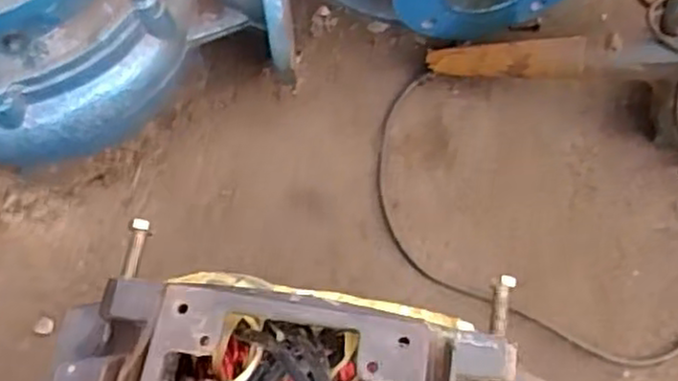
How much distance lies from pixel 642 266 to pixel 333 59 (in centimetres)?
45.7

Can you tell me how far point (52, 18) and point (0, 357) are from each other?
1.366ft

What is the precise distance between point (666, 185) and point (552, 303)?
0.209m

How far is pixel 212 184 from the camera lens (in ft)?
2.931

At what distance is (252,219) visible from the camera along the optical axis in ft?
2.889

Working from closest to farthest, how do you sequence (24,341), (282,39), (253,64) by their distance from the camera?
(282,39) < (24,341) < (253,64)

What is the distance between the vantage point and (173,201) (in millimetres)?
887

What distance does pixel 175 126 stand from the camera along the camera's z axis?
923 mm

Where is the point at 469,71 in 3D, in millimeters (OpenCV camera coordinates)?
(156, -142, 861)

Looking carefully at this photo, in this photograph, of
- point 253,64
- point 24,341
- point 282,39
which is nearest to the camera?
point 282,39

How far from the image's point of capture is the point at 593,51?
81.1cm

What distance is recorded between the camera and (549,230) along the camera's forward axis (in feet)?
2.761

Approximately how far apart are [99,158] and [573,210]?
0.580 metres

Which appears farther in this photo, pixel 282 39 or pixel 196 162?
pixel 196 162

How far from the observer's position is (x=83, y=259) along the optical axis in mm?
872

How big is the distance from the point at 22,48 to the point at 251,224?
325mm

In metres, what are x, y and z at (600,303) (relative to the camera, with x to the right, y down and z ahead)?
(0.294, 0.127, 0.812)

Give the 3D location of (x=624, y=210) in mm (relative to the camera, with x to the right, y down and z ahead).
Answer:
(339, 23, 857)

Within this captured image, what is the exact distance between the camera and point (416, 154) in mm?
900

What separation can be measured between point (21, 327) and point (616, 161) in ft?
2.415

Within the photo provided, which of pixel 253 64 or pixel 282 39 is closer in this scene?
pixel 282 39

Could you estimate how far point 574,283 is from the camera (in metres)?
0.819

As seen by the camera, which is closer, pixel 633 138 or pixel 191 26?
pixel 191 26
